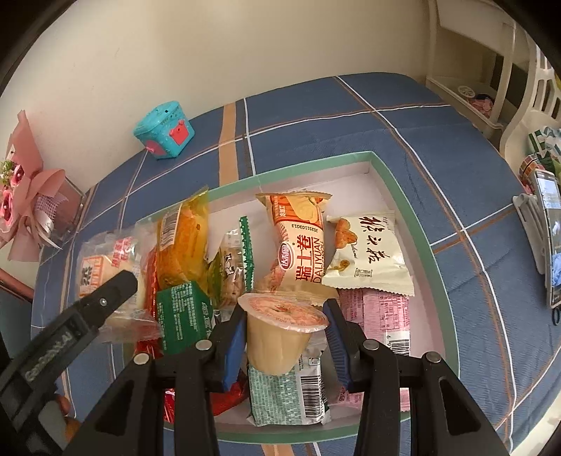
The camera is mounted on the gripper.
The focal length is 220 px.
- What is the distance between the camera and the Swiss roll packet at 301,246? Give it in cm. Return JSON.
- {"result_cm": 15.2}
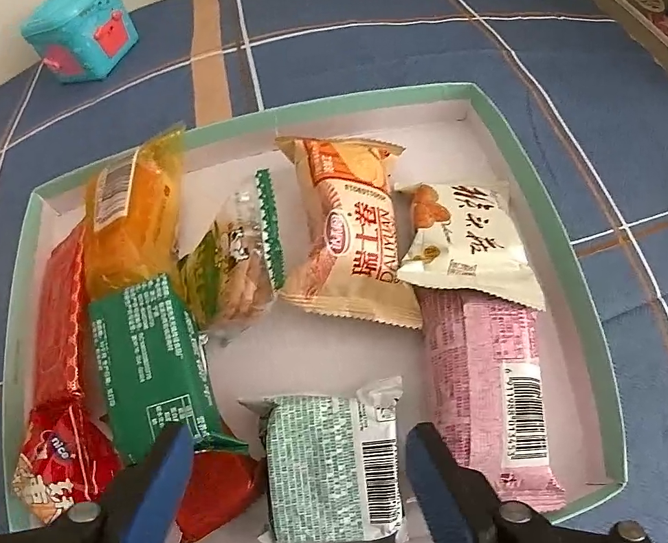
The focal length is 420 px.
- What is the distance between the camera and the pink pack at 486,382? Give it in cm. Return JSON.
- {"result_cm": 15.1}
